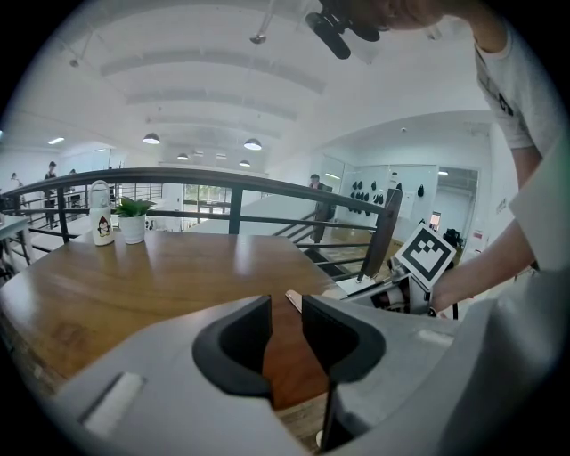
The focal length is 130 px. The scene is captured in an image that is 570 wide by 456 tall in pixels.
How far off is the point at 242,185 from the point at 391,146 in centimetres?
388.1

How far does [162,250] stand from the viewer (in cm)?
32.8

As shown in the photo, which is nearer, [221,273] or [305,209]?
[221,273]

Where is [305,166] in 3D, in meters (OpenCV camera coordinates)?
(0.539, -1.700, 3.463)

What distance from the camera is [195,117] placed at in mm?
3083

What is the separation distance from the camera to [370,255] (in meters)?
1.387

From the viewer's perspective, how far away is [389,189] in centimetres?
132.1

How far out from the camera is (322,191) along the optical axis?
2.890 feet

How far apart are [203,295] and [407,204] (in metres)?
3.713

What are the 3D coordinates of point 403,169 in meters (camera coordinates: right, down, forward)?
(2.813, -1.424, 2.452)

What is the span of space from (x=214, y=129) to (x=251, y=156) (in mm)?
1925

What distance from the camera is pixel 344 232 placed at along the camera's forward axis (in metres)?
3.656

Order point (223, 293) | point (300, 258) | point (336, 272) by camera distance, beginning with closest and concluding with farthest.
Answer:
1. point (223, 293)
2. point (300, 258)
3. point (336, 272)

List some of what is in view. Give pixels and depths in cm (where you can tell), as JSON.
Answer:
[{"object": "potted plant", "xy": [134, 218]}, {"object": "dark railing", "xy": [223, 178], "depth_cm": 62.2}, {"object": "white bottle", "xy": [101, 214]}]

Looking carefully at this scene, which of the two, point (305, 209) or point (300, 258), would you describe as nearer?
point (300, 258)

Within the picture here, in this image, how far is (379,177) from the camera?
3.067 meters

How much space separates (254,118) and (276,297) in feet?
16.234

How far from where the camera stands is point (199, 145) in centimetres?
434.9
